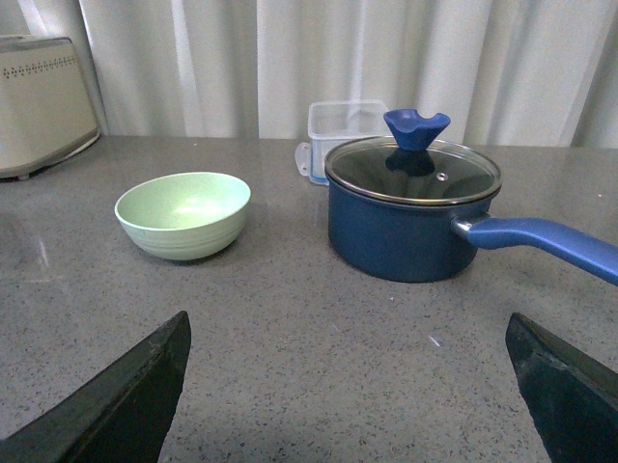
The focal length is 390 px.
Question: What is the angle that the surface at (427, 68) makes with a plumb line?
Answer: 2 degrees.

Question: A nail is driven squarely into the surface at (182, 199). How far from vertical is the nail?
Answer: 65 degrees.

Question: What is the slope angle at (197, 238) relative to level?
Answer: 77 degrees.

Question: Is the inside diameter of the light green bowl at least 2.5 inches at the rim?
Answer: Yep.

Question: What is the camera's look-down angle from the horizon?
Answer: 30 degrees.

